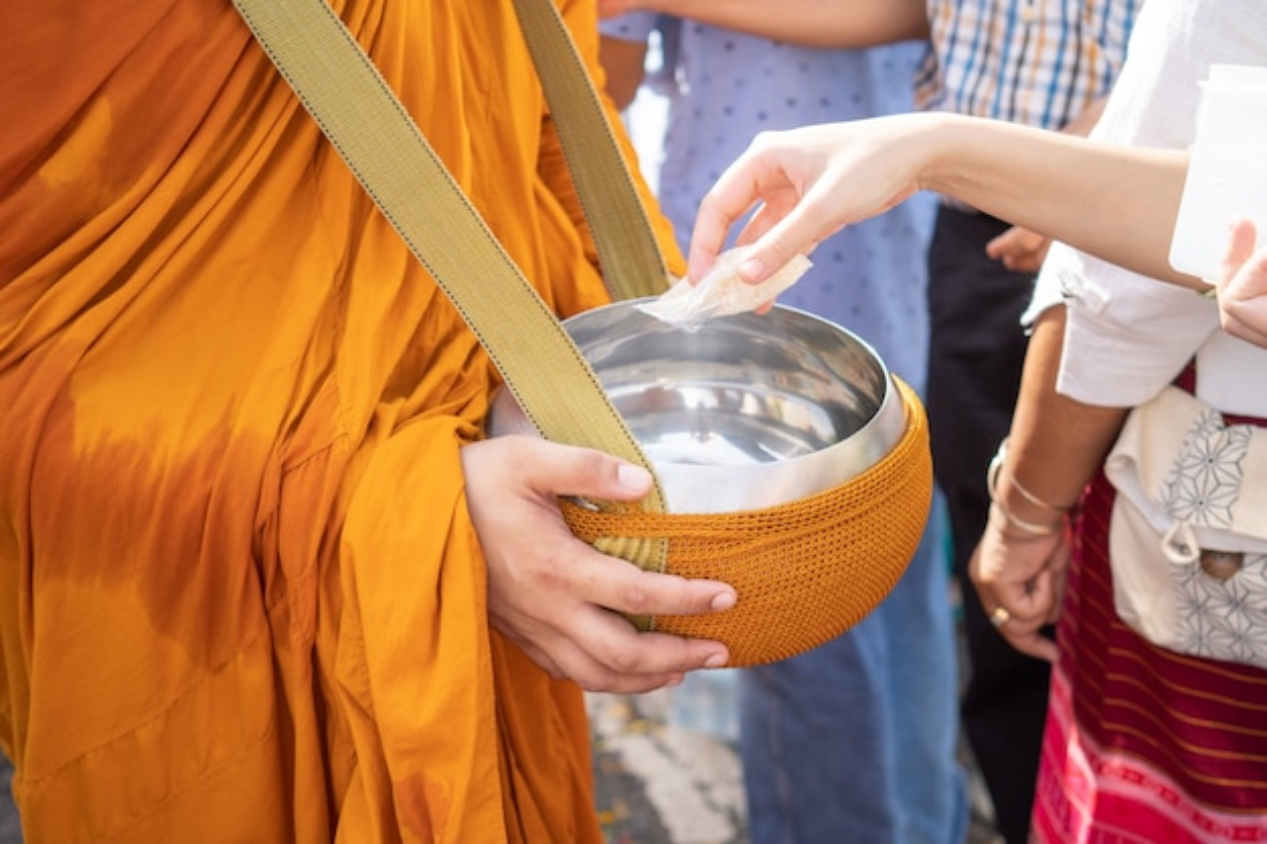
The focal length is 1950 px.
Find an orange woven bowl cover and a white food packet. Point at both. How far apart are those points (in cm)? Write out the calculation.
Orange woven bowl cover: pixel (794, 553), depth ≈ 98.2 cm
White food packet: pixel (721, 292), depth ≈ 103.0 cm
Difference in the image plane ≈ 13.9 cm
Depth difference = 103.0 − 98.2 = 4.8 cm
Distance = √(difference in the image plane² + depth difference²) = √(13.9² + 4.8²) = 14.7 cm
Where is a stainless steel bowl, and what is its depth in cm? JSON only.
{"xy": [737, 403], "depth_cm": 116.8}
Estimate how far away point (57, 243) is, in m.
1.00
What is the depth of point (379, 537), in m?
1.00
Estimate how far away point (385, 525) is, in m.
1.00
